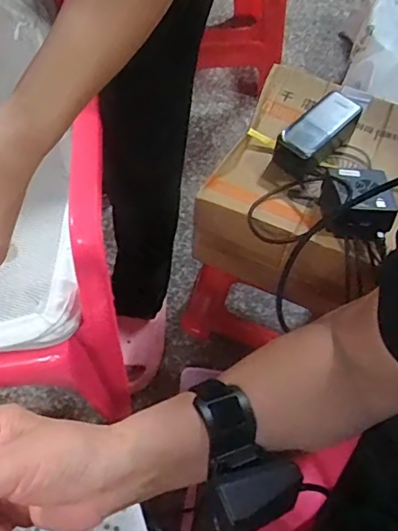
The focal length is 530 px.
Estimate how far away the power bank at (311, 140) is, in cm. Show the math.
Edge pixels: (279, 167), (353, 101)
Actual span ≈ 13.7 cm
Span in the image = √((353 − 279)² + (167 − 101)²) = 99 px
Depth = focal length × actual span ÷ span in the image = 530 × 13.7 ÷ 99 = 73.3 cm
